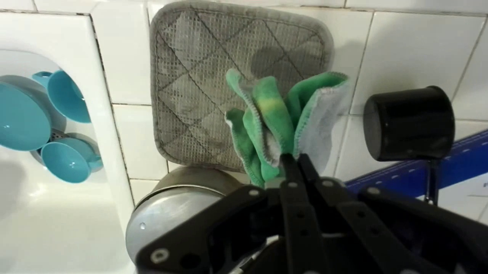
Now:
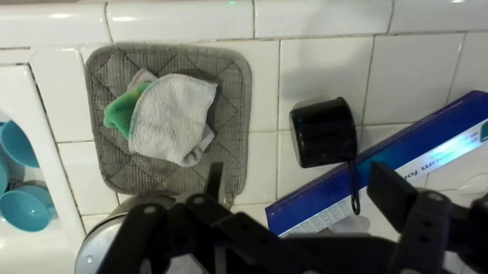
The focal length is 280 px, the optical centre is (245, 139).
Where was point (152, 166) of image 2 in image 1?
[209, 138]
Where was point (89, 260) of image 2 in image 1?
[142, 227]
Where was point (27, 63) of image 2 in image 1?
[88, 14]
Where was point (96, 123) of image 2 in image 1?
[156, 87]
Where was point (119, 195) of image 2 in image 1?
[169, 163]
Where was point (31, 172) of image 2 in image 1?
[73, 125]
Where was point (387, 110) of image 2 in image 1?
[478, 104]
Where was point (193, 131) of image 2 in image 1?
hidden
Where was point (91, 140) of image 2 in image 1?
[148, 104]
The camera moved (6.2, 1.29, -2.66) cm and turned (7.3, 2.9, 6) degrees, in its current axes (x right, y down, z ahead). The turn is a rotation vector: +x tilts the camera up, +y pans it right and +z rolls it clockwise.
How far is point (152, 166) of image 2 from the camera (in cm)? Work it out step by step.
Same point in image 1: (209, 138)
Lens distortion: small
With the camera's turn undone = (209, 138) rotated by (-7.3, -2.9, -6) degrees = (196, 179)
Parallax in x = 196 - 152 = 44 px
Pixels from centre = 196 - 245 = -49 px
Depth = (focal length * move right - pixels from centre * move ahead) / parallax = (280 * 6.2 - (-49) * (-2.66)) / 44 = (1736 - 130.34) / 44 = 1605.66 / 44 = 36.5 cm
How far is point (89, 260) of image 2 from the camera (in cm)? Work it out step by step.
Same point in image 1: (142, 227)
Lens distortion: small
With the camera's turn undone = (142, 227) rotated by (-7.3, -2.9, -6) degrees = (132, 282)
Parallax in x = 132 - 89 = 43 px
Pixels from centre = 132 - 245 = -113 px
Depth = (focal length * move right - pixels from centre * move ahead) / parallax = (280 * 6.2 - (-113) * (-2.66)) / 43 = (1736 - 300.58) / 43 = 1435.42 / 43 = 33.4 cm
